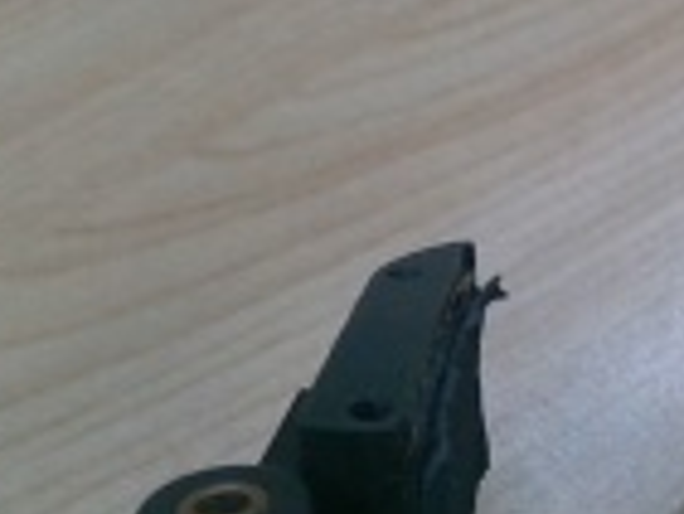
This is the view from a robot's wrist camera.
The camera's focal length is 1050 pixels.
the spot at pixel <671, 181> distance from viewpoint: 148 mm
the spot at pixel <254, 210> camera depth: 154 mm
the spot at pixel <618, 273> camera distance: 144 mm
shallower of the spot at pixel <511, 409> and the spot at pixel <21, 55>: the spot at pixel <511, 409>
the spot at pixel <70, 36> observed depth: 169 mm
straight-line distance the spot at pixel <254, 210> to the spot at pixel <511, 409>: 46 mm
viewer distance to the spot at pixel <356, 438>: 74 mm
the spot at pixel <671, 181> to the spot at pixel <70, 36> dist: 93 mm
